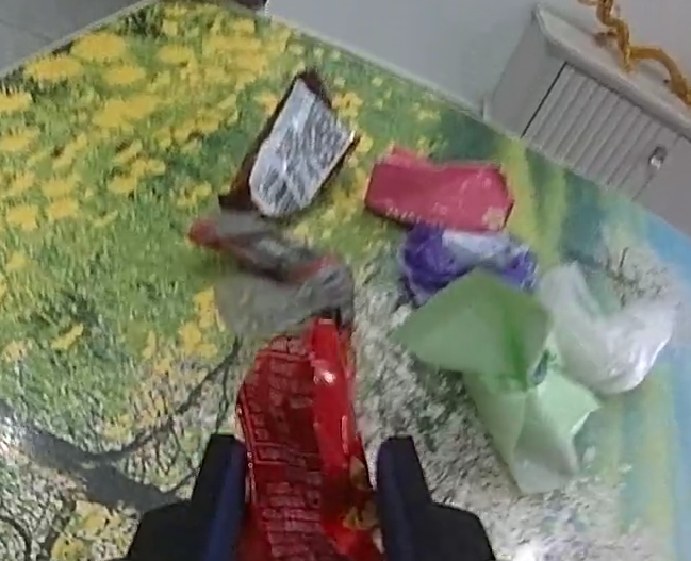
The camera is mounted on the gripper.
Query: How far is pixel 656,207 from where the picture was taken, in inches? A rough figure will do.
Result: The camera is 51 inches from pixel 656,207.
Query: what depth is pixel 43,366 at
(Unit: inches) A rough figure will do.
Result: 8 inches, roughly.
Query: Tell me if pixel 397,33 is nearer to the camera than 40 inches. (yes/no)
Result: No
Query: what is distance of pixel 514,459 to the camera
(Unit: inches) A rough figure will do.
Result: Approximately 9 inches.
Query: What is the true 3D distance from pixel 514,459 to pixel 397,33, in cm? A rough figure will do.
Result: Estimated: 143 centimetres.
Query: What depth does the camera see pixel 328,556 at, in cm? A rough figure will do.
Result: It's roughly 11 centimetres from the lens.
